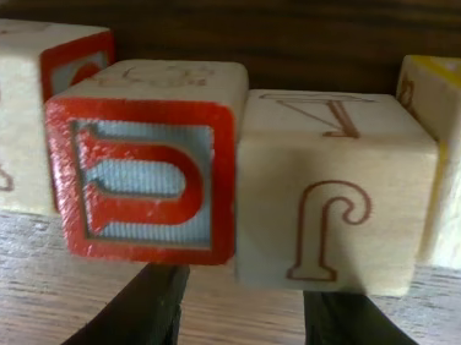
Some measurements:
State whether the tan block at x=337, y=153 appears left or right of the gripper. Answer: Right
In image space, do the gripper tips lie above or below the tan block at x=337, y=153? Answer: Below
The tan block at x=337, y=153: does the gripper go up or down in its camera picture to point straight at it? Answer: Up
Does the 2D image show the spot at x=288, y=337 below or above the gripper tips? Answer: Below
